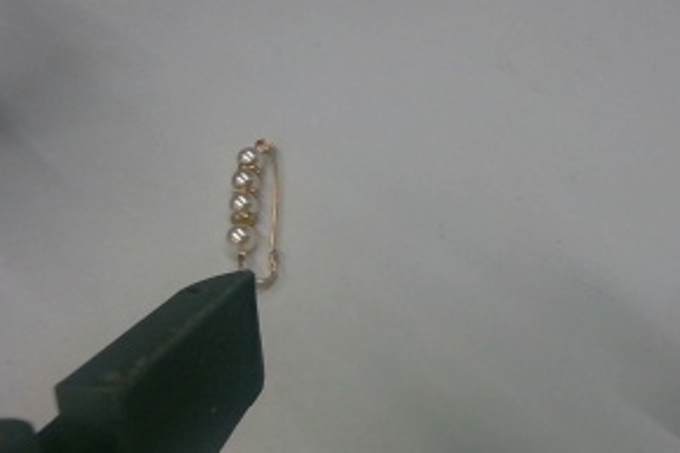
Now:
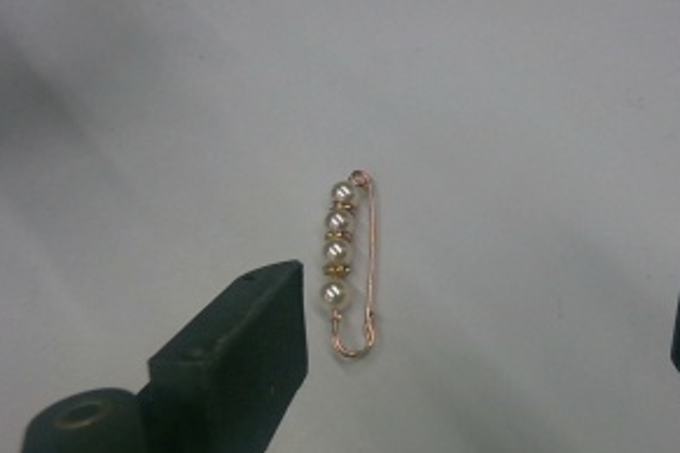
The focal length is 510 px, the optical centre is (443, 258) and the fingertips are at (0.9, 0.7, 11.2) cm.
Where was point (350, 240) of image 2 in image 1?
[255, 195]
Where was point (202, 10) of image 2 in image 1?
[128, 31]
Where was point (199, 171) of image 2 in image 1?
[123, 156]
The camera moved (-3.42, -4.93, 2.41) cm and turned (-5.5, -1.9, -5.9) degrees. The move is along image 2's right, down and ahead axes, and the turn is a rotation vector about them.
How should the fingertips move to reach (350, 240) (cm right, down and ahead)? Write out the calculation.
In image 1: (255, 195)
Lens distortion: small
Corrected for the turn = (255, 195) rotated by (5.5, 1.9, 5.9) degrees = (281, 127)
Shift in y = 127 − 240 = -113 px
Pixels from centre = 127 − 258 = -131 px
Depth = (focal length × move down − pixels from centre × move ahead) / shift = (510 × (-4.93) − (-131) × 2.41) / (-113) = (-2514.3 − (-315.71)) / (-113) = -2198.59 / (-113) = 19.5 cm
Right of the camera = (x − centre x) × depth / focal length = (350 − 443) × 19.5 / 510 = -3.6 cm
Down from the camera = (y − centre y) × depth / focal length = (240 − 258) × 19.5 / 510 = -0.7 cm
Offset = (right, down, depth) − fingertips = (-3.6, -0.7, 19.5) − (0.9, 0.7, 11.2) = (-4.5, -1.4, 8.3) cm
Would closing now pinch that exact spot? no
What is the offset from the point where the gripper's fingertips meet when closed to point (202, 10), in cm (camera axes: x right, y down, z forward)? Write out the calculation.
In image 1: (128, 31)
Lens distortion: small
Corrected for the turn = (128, 31) rotated by (5.5, 1.9, 5.9) degrees = (163, -57)
Shift in y = -57 − 10 = -67 px
Pixels from centre = -57 − 258 = -315 px
Depth = (focal length × move down − pixels from centre × move ahead) / shift = (510 × (-4.93) − (-315) × 2.41) / (-67) = (-2514.3 − (-759.15)) / (-67) = -1755.15 / (-67) = 26.2 cm
Right of the camera ≈ -12.5 cm
Down from the camera ≈ -12.8 cm
Offset = (right, down, depth) − fingertips = (-12.5, -12.8, 26.2) − (0.9, 0.7, 11.2) = (-13.4, -13.5, 15.0) cm
Would closing now pinch that exact spot? no
